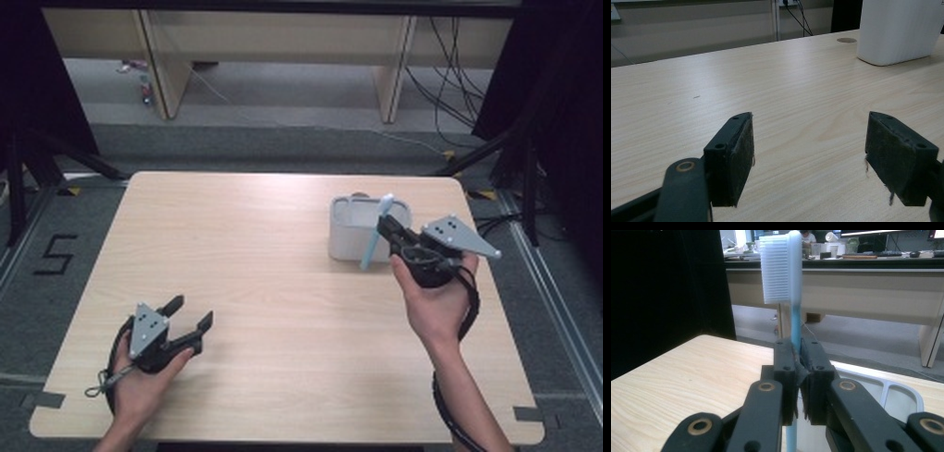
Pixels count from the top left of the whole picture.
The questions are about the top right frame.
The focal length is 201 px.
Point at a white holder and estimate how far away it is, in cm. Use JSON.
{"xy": [900, 31], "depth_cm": 30.9}
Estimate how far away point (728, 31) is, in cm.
146.2
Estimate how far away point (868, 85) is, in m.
0.287
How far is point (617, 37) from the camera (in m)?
1.189
